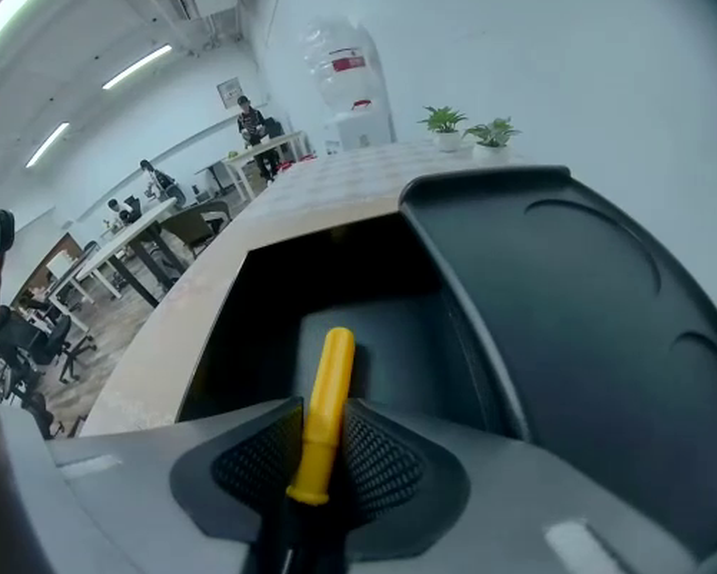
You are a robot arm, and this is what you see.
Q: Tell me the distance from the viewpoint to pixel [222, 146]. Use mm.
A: 3389 mm
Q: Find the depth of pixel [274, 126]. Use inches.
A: 129.2 in
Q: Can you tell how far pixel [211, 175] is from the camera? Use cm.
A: 359.3 cm
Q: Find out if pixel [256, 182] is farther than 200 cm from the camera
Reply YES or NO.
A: YES
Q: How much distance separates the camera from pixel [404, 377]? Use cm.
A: 14.1 cm
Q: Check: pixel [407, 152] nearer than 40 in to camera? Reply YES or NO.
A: YES
